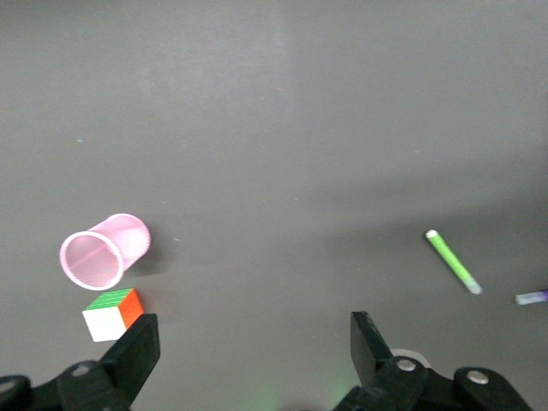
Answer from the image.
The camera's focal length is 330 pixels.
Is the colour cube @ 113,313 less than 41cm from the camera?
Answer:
no
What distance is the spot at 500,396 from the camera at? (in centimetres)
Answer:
9cm
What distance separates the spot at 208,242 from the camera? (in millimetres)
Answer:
544mm
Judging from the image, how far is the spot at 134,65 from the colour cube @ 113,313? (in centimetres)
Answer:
38cm
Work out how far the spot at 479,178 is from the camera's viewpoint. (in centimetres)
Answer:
48cm
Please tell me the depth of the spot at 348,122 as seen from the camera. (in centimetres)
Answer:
47cm
